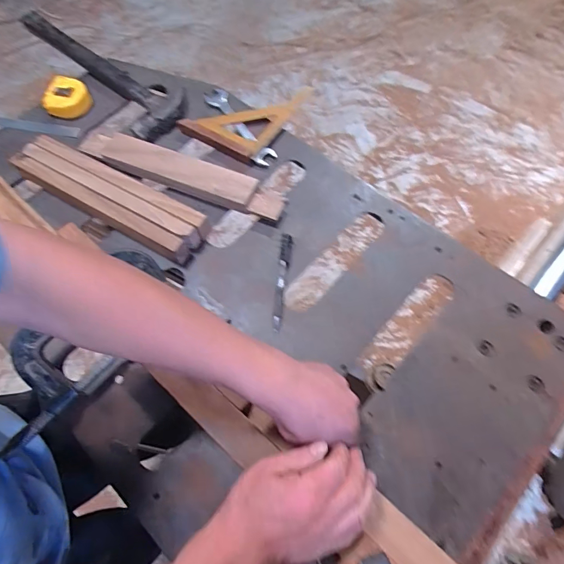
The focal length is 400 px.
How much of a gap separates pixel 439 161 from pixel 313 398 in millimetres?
1505

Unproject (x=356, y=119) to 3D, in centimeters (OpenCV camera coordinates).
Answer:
(31.7, -69.3, 172.0)

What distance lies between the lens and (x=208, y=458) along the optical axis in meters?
0.454

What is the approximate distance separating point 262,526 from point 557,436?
0.347 metres

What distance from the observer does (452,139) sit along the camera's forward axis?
1653 mm

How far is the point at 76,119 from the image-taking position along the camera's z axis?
0.680 m

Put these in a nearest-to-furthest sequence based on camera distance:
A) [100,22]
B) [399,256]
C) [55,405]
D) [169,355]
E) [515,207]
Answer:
[169,355]
[55,405]
[399,256]
[515,207]
[100,22]

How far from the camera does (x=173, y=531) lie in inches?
16.81

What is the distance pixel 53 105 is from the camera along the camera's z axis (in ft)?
2.175

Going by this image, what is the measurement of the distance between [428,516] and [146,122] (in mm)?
659

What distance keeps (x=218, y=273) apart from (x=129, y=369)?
16.5 centimetres

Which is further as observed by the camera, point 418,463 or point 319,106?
point 319,106

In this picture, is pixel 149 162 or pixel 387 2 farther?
pixel 387 2

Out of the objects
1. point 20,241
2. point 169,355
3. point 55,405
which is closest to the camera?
point 20,241

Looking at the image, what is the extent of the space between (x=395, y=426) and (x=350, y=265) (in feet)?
0.699

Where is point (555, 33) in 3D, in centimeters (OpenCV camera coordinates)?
(121.3, -110.2, 179.0)

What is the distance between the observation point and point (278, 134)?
0.631 meters

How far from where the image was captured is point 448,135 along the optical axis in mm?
1655

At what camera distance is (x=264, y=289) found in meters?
0.529

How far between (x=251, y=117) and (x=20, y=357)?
46.8 centimetres

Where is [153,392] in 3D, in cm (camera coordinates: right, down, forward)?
(-15.9, 13.6, 49.9)

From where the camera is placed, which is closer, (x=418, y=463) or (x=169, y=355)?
(x=169, y=355)

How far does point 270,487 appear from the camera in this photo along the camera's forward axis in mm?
335
